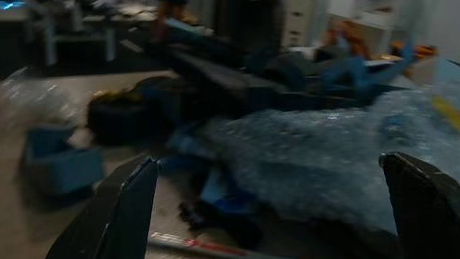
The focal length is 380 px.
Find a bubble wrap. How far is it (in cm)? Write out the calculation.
Location: (308, 162)
Endpoints: (364, 225), (388, 93)
Size in the image = √((388 - 364)² + (225 - 93)²) = 134 px
Real size ≈ 8.2 cm
Depth = focal length · real size / size in the image = 380 · 8.2 / 134 = 23.3 cm
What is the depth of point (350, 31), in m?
0.624
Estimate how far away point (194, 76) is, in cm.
37.1
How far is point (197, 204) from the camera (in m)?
0.325
